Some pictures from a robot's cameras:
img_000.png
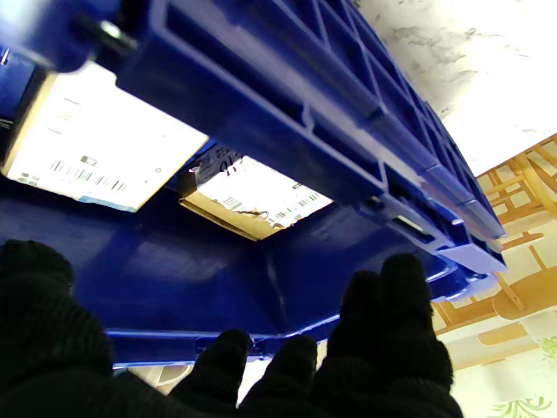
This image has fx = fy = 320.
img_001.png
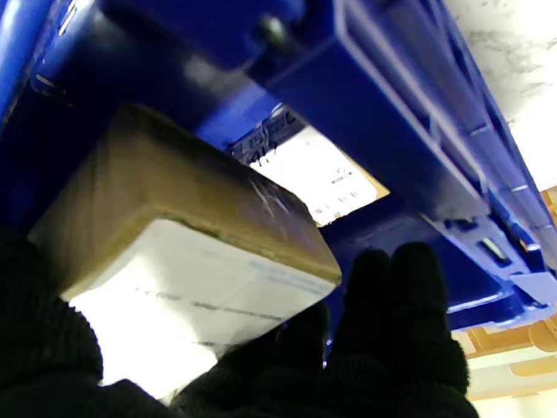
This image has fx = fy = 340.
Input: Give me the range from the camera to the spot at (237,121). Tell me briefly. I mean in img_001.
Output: Depth: 9.4 in.
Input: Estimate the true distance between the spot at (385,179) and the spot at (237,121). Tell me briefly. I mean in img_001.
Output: Around 7.1 in.
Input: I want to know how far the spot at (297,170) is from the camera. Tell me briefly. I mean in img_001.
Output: Roughly 9.5 in from the viewpoint.
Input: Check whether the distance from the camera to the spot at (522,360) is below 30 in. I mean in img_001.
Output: Yes.
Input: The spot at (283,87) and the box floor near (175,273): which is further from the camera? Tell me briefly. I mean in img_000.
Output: The box floor near (175,273), by depth.
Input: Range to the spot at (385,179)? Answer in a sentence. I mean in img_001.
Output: The spot at (385,179) sits about 2.9 in away.
